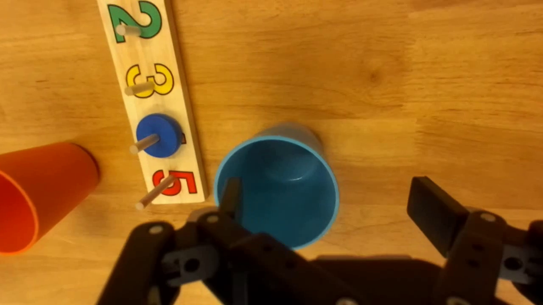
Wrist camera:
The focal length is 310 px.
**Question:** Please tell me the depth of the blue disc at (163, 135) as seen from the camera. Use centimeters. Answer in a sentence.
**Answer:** Looking through the camera, the blue disc at (163, 135) is about 25.8 centimeters away.

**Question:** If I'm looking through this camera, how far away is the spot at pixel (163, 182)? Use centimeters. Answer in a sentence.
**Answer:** Looking through the camera, the spot at pixel (163, 182) is about 26.6 centimeters away.

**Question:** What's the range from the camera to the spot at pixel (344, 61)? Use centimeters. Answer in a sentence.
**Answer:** The distance from the camera to the spot at pixel (344, 61) is 23.8 centimeters.

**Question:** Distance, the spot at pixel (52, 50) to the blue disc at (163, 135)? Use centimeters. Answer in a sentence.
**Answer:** The actual distance between the spot at pixel (52, 50) and the blue disc at (163, 135) is close to 12.7 centimeters.

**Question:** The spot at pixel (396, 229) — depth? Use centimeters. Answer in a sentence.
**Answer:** The z-distance from the camera to the spot at pixel (396, 229) is 27.9 centimeters.

